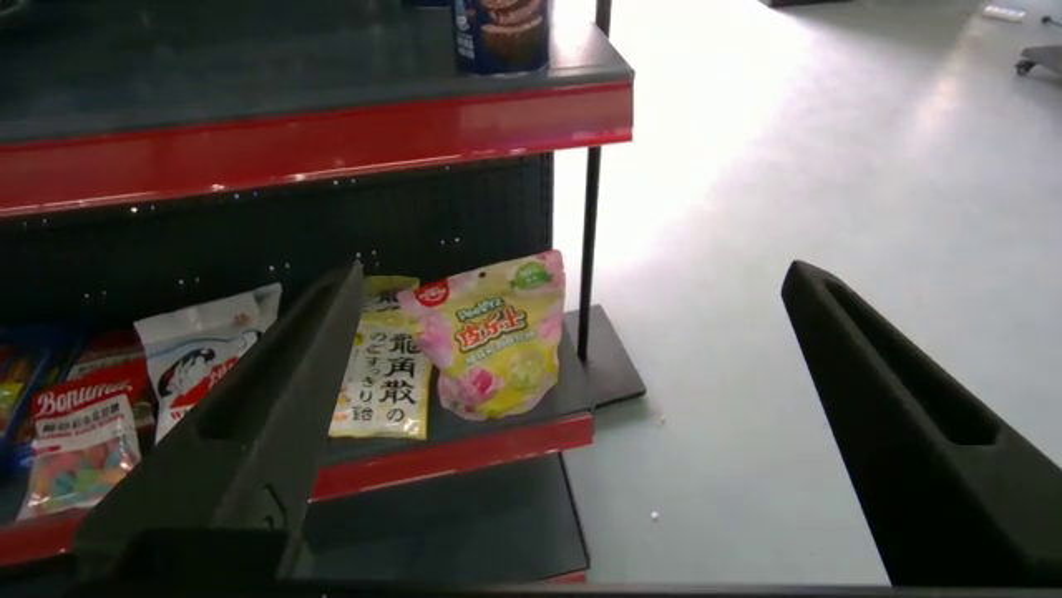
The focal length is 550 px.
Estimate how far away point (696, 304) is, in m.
1.598
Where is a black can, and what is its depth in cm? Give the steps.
Pixel: (510, 57)
Opposite edges: (455, 37), (548, 37)
Apparent span = 548 - 455 = 93 px
Actual span ≈ 6.0 cm
Depth = focal length × actual span / apparent span = 550 × 6.0 / 93 = 35.5 cm
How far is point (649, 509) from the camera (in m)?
1.204
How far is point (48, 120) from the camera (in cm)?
32.5
